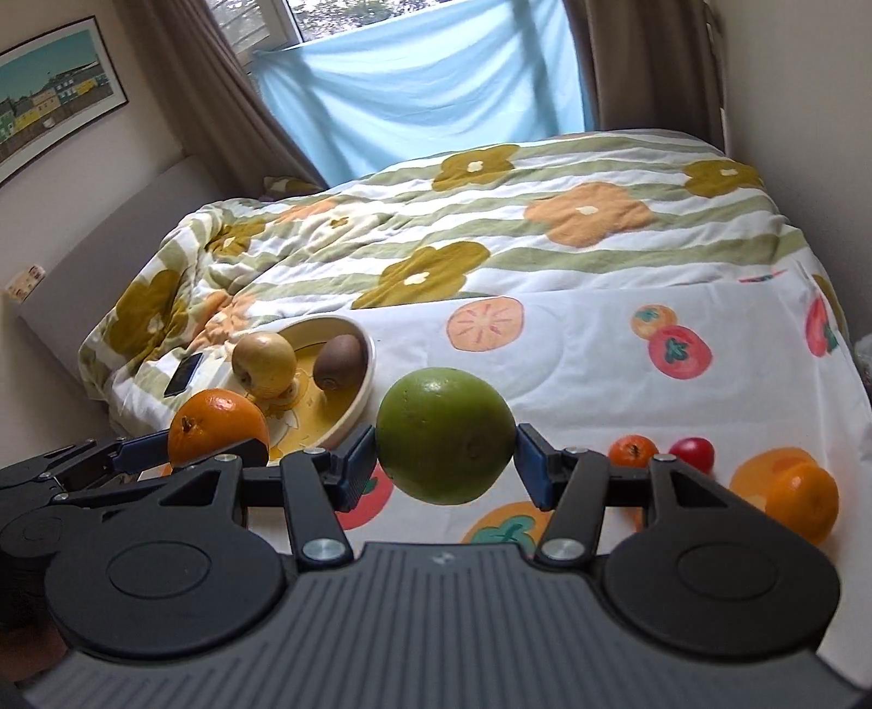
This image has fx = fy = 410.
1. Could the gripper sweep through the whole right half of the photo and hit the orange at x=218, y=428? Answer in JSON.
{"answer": "no"}
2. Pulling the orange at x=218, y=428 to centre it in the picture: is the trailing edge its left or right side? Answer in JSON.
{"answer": "left"}
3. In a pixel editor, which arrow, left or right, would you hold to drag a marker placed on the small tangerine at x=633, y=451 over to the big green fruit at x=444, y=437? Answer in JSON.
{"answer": "left"}
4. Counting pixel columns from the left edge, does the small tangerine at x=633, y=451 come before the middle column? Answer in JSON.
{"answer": "no"}
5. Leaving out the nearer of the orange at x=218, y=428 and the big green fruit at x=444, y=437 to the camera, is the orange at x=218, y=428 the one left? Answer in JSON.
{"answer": "yes"}
